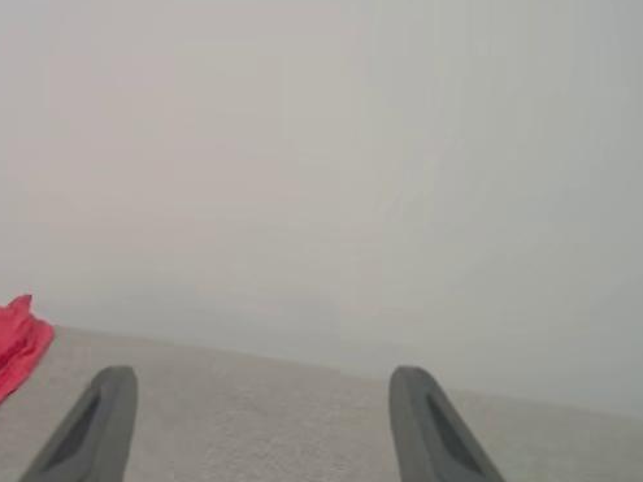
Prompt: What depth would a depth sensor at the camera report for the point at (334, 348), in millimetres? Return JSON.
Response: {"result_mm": 609}

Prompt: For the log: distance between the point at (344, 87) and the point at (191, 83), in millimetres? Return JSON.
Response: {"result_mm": 138}

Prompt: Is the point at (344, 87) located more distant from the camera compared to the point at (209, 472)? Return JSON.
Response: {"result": true}

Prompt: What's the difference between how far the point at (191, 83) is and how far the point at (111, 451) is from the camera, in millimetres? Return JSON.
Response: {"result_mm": 487}

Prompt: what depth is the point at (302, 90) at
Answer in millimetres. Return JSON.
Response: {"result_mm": 544}

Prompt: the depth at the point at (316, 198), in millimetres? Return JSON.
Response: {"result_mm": 567}

